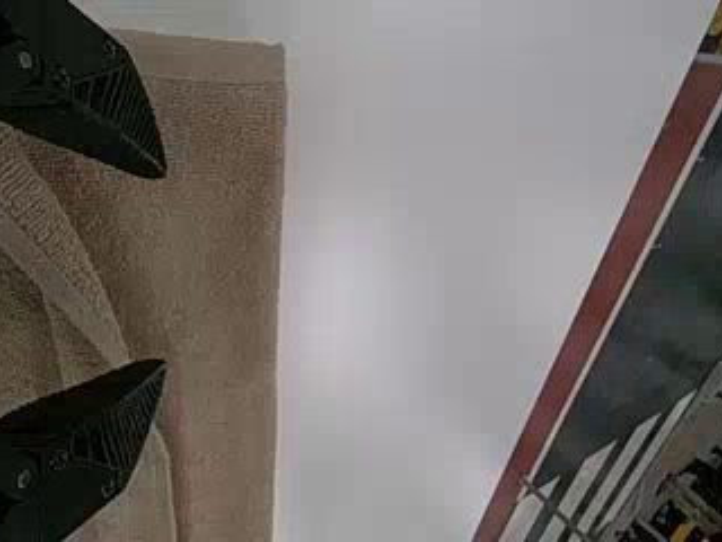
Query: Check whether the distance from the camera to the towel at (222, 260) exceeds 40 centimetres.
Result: no
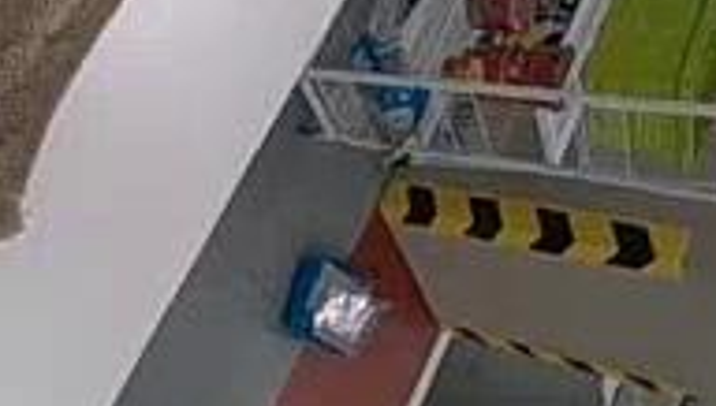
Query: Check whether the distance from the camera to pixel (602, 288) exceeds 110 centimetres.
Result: yes
